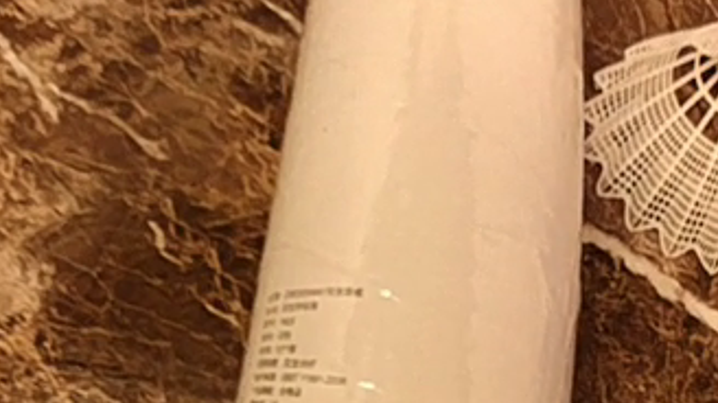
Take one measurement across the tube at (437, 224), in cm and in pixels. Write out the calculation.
Physical size: about 5.9 cm
Edges: (277, 197), (579, 249)
Apparent size = sqrt((579 - 277)^2 + (249 - 197)^2) = 306 px
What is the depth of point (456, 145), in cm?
13.2
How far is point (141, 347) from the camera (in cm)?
18.8
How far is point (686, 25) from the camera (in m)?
0.199
